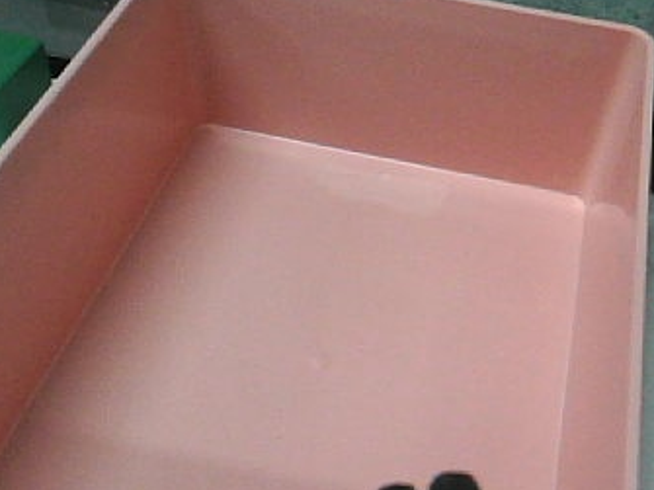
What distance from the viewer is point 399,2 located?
1.538 feet

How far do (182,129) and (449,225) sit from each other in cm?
15.1

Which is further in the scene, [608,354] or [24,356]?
[24,356]

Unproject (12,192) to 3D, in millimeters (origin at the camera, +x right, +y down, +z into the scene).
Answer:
(-115, -19, 372)

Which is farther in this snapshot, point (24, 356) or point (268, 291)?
point (268, 291)

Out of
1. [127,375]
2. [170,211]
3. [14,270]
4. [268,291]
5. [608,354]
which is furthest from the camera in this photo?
[170,211]

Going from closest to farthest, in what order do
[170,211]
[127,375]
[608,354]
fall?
1. [608,354]
2. [127,375]
3. [170,211]

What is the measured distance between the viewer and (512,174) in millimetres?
519

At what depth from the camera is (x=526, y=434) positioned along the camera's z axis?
0.404m

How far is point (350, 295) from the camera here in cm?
45.8

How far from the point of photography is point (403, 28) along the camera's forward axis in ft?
1.569

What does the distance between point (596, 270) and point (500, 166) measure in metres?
0.108

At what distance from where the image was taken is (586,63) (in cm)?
46.5

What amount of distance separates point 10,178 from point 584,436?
0.234 m

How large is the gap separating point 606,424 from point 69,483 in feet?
0.674

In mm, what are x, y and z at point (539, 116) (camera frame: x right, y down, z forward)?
(109, -66, 491)

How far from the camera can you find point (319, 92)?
20.27 inches

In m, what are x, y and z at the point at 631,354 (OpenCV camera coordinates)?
(0.102, 0.037, 0.314)

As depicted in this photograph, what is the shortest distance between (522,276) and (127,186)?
19.5 cm

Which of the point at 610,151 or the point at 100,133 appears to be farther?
the point at 610,151

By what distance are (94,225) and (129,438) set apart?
0.334 ft

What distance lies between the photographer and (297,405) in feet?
1.346

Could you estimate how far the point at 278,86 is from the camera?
1.705 feet
